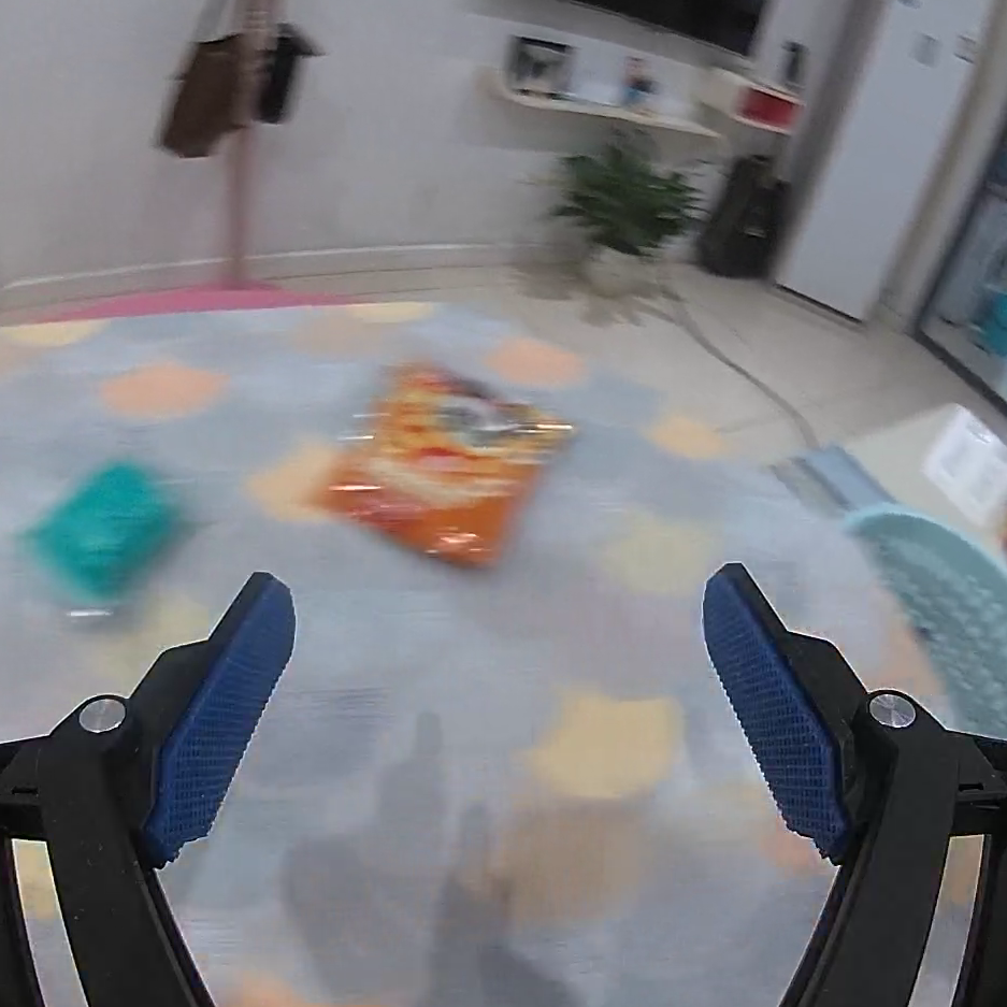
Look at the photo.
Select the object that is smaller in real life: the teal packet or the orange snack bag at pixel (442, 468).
The teal packet
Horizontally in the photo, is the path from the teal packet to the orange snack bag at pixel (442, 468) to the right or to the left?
Right
